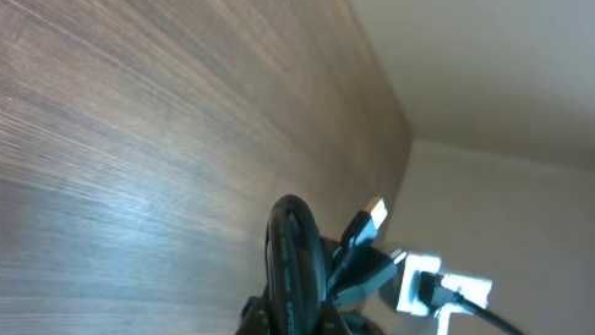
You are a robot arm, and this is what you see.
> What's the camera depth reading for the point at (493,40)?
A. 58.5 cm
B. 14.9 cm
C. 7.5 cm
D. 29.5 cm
A
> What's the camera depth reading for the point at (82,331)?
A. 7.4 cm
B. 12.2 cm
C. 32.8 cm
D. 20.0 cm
C
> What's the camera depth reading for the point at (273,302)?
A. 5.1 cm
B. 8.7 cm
B
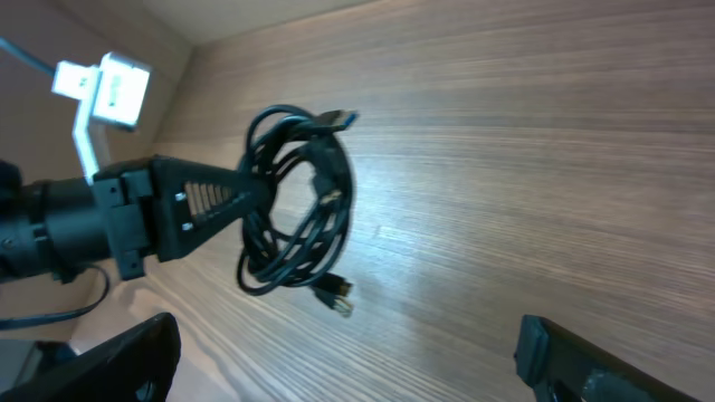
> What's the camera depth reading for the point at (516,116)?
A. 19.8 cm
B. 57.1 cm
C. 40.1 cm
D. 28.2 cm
C
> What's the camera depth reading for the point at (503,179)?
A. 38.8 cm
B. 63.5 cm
A
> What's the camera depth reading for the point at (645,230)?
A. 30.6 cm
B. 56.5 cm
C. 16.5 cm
A
